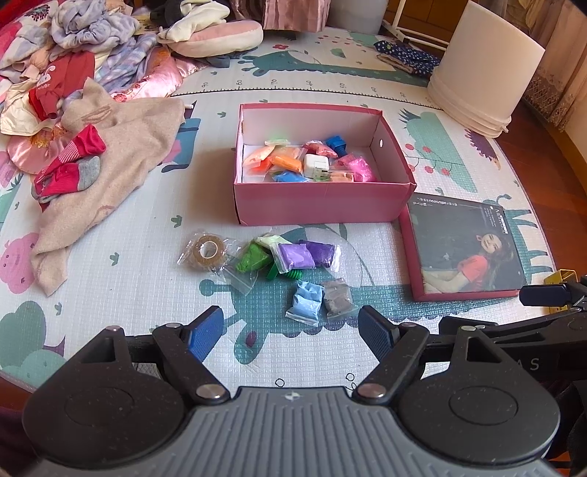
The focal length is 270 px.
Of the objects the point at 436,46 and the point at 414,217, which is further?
the point at 436,46

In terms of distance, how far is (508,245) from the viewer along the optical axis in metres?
0.445

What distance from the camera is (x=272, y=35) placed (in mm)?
894

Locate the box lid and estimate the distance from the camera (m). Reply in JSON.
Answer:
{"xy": [464, 246], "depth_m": 0.435}

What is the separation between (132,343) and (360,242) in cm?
41.7

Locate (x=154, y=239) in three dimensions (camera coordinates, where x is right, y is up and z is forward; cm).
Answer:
(-23.6, 0.9, 43.5)

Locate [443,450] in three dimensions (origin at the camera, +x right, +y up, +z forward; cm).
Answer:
(3.0, -4.1, 3.6)

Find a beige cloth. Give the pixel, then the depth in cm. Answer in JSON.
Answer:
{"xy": [110, 165], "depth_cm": 41.6}

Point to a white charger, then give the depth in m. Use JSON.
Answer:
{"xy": [316, 165], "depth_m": 0.471}

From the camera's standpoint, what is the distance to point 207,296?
39.7cm

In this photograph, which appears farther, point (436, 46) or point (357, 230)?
point (436, 46)

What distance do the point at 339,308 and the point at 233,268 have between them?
0.554 ft

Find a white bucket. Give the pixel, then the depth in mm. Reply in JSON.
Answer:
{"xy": [484, 69], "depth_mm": 522}

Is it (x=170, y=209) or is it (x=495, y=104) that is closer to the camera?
(x=170, y=209)

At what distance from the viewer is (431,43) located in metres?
0.956

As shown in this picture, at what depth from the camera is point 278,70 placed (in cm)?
72.8

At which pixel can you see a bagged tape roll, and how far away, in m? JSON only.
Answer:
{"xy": [207, 251], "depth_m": 0.406}

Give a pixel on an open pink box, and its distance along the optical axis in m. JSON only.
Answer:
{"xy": [319, 205], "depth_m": 0.421}

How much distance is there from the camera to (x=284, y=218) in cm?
44.8

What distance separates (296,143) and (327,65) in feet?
1.509

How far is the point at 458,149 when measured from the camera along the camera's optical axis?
0.621 metres

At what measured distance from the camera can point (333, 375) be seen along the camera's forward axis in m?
0.355

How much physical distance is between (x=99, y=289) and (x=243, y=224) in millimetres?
279
